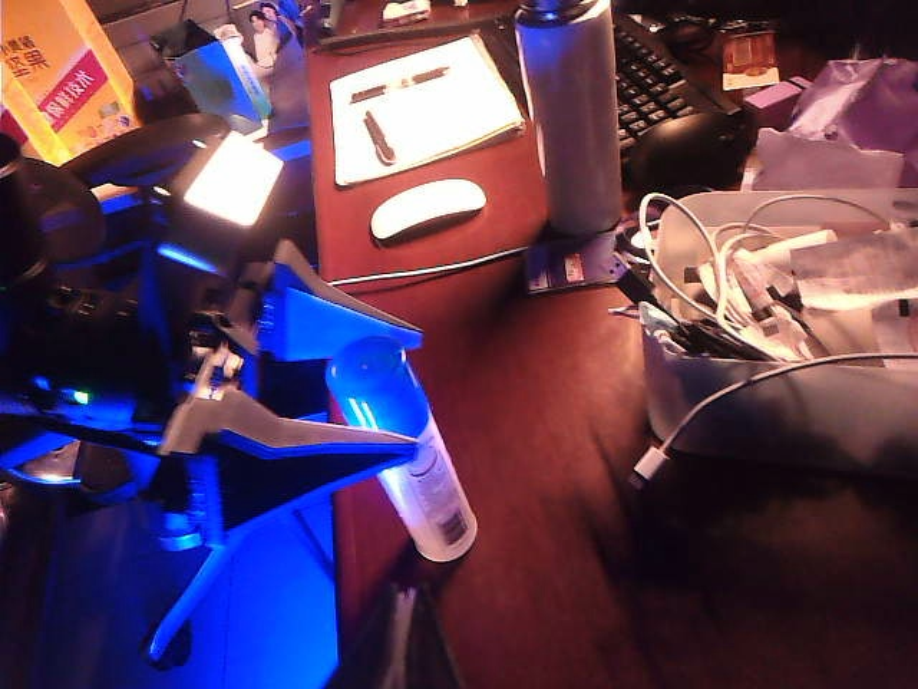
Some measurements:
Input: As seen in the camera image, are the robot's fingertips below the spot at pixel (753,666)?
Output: No.
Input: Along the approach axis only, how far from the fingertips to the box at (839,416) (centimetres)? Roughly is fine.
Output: Approx. 20 centimetres.
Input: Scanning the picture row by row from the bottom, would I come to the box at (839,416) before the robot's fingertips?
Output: No.
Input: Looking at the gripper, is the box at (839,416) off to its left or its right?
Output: Right.
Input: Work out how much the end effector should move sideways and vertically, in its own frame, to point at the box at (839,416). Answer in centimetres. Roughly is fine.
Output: 19 centimetres to the right, 12 centimetres down.
